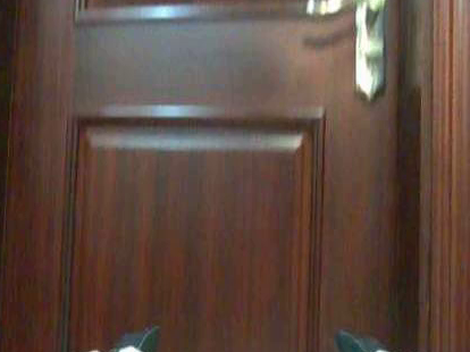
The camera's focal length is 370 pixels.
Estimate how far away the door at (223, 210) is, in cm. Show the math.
Physical size ≈ 65.9 cm
Opposite edges: (6, 210), (394, 210)
Size in pixels = 394 - 6 = 388 px
Depth = focal length · physical size / size in pixels = 370 · 65.9 / 388 = 62.8 cm
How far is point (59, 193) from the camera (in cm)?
64.8
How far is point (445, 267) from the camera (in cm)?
45.3
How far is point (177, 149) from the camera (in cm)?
62.5
